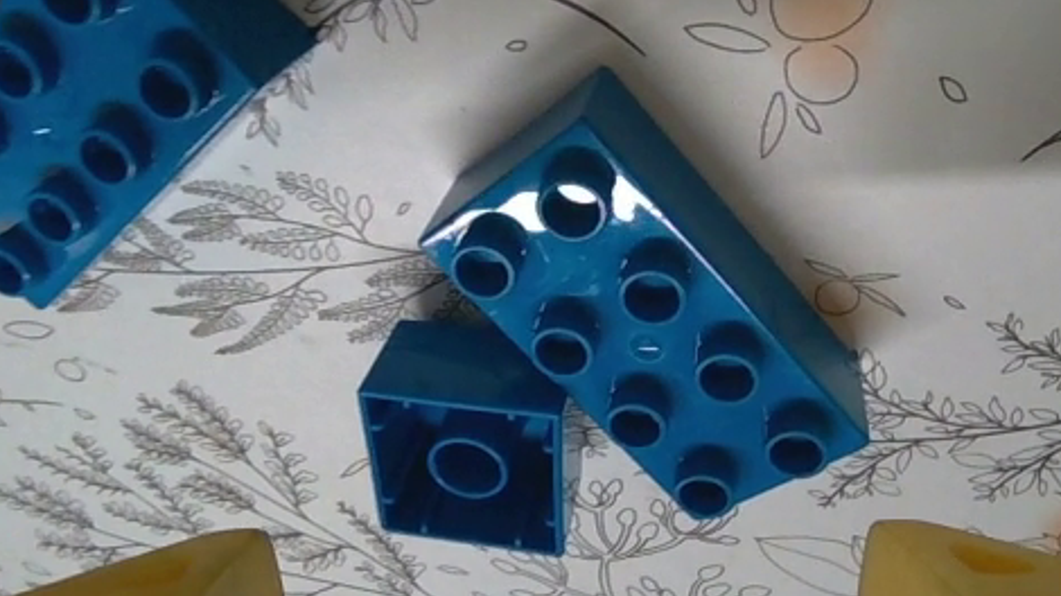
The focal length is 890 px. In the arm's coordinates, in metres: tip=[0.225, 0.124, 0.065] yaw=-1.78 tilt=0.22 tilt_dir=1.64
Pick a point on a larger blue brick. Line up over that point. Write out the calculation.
Larger blue brick: pixel (134, 37)
Spot straight below the gripper: (620, 358)
Gap right in the picture ≈ -0.064 m
Gap up in the picture ≈ 0.045 m
Picture right, in the arm's axes = (cos(yaw), sin(yaw)) = (cos(-1.78), sin(-1.78)) = (-0.208, -0.978)
Picture up, in the arm's axes = (-sin(yaw), cos(yaw)) = (0.978, -0.208)
Move = gap right * picture right + gap up * picture up = -0.064 * (-0.208, -0.978) + 0.045 * (0.978, -0.208) = (0.057, 0.053) m
New position = tip + move = (0.225, 0.124) + (0.057, 0.053) = (0.282, 0.177) m
Distance to move = sqrt(0.057^2 + 0.053^2) = 0.078 m
Lined up already (within 0.02 m)? 0.078 >= 0.02, so no
